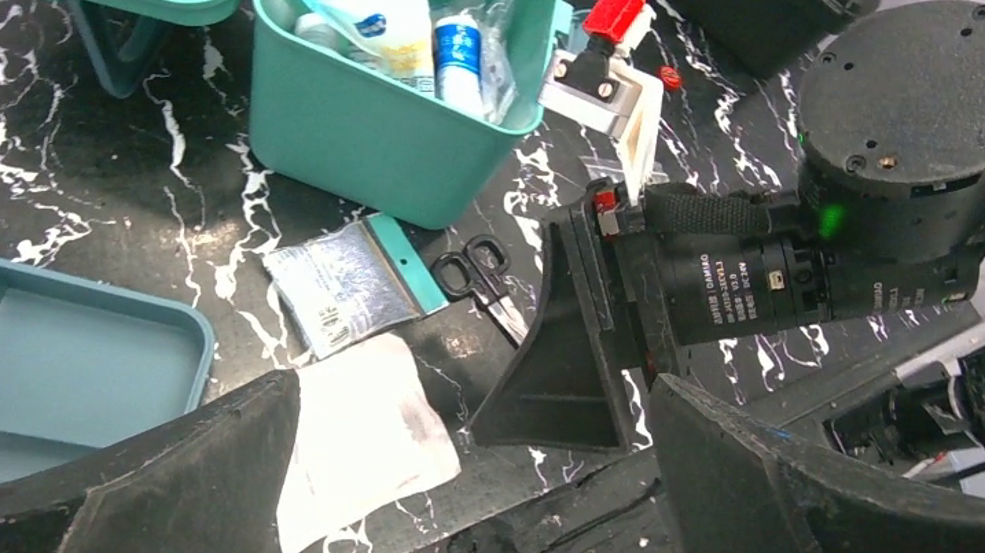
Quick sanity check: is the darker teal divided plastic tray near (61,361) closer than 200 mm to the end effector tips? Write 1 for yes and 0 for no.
0
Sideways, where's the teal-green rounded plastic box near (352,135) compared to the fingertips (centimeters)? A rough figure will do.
7 cm to the left.
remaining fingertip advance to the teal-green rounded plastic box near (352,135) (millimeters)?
About 209 mm.
